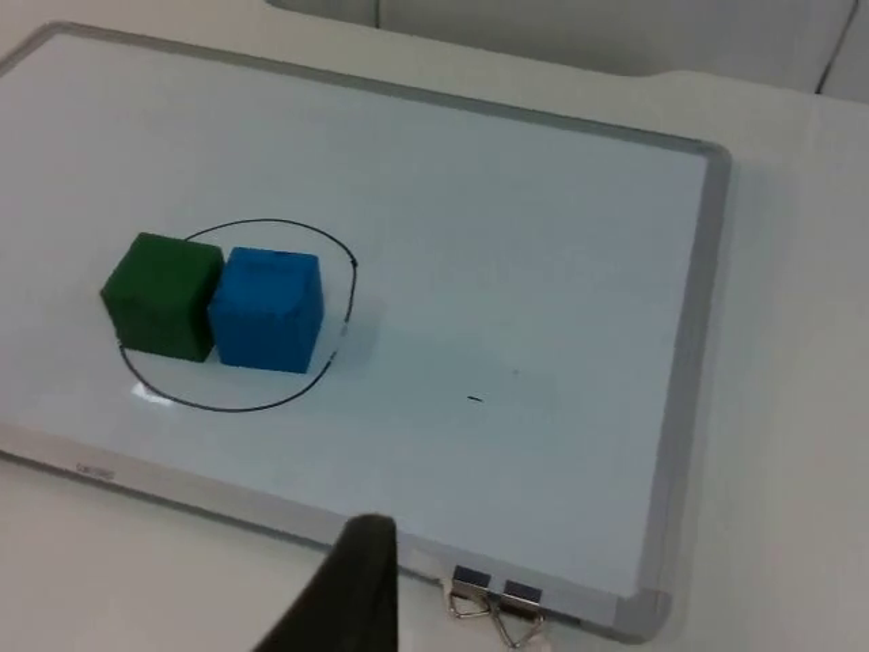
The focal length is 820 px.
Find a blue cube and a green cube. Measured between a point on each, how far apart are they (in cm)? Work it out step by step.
Blue cube: pixel (266, 302), depth ≈ 44.8 cm
Green cube: pixel (158, 291), depth ≈ 45.4 cm
Difference in the image plane ≈ 6.0 cm
Depth difference = 45.4 - 44.8 = 0.6 cm
Distance = √(difference in the image plane² + depth difference²) = √(6.0² + 0.6²) = 6.0 cm
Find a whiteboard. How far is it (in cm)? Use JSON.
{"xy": [486, 410], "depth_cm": 46.8}
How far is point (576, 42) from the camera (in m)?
0.738
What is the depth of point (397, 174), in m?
0.604
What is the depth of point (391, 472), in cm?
44.2
